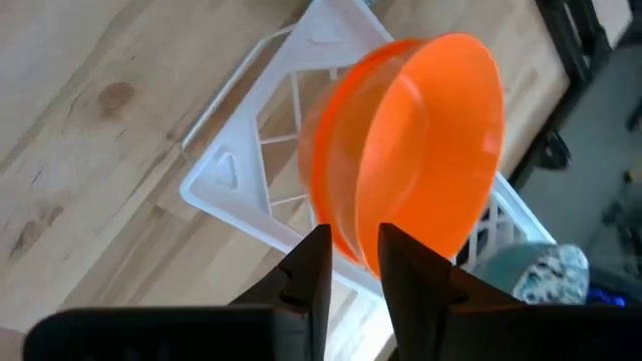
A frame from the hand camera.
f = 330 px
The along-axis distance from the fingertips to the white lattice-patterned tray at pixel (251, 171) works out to 7cm.
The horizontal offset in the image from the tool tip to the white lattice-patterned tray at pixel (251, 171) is 5cm to the left.
